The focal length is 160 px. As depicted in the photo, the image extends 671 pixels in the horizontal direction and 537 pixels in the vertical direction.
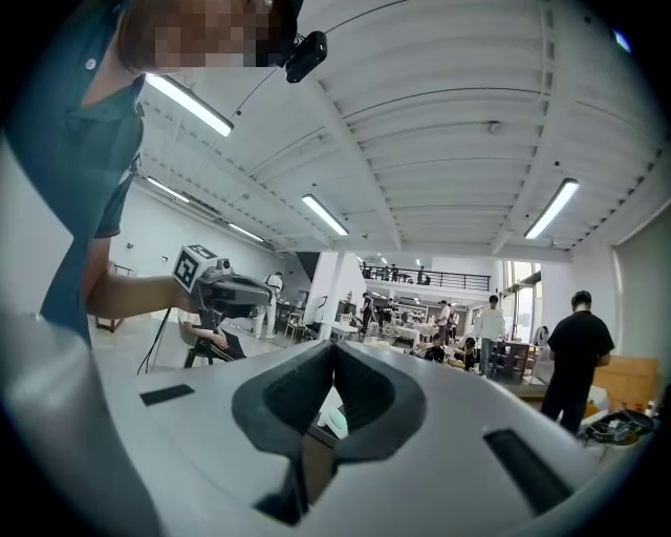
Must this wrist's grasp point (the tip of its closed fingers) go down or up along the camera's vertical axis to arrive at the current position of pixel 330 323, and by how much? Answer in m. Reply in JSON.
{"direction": "down", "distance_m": 1.285}

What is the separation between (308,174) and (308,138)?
0.611m

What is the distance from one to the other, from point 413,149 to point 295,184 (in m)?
1.779

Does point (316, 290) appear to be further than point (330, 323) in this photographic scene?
Yes

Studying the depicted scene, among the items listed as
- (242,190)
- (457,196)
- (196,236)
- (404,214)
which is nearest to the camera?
(457,196)

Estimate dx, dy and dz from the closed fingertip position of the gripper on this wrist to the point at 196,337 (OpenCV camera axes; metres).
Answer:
(-1.279, 0.616, 0.978)

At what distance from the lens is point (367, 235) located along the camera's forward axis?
280.8 cm

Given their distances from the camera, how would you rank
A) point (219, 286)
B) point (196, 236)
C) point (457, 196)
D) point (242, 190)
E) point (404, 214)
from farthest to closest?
point (196, 236) > point (242, 190) > point (404, 214) > point (457, 196) > point (219, 286)

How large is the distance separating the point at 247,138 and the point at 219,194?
2240mm

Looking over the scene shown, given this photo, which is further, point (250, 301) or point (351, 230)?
point (351, 230)

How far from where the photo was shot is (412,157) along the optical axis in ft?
4.541

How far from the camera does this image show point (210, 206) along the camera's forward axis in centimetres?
365.6

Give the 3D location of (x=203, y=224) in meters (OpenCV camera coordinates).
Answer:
(-4.172, -1.253, 4.011)

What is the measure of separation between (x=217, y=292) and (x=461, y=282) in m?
5.800

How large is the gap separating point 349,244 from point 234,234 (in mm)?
3758

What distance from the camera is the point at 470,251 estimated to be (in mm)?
2522

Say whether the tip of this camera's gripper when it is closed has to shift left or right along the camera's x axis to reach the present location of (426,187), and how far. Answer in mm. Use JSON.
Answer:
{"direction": "right", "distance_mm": 1141}

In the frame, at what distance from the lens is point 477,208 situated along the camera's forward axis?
168.0cm

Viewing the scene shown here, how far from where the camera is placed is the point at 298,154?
1.705m

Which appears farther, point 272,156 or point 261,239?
point 261,239

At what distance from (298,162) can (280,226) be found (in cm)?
265.4

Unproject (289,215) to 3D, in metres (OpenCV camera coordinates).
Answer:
(-0.988, -1.047, 3.187)

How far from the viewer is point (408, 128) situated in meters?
1.083

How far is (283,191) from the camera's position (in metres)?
2.584

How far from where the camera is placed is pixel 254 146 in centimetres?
163.3

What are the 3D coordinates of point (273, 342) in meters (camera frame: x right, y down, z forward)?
(-1.454, 1.792, 3.257)

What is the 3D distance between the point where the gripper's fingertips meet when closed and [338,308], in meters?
4.306
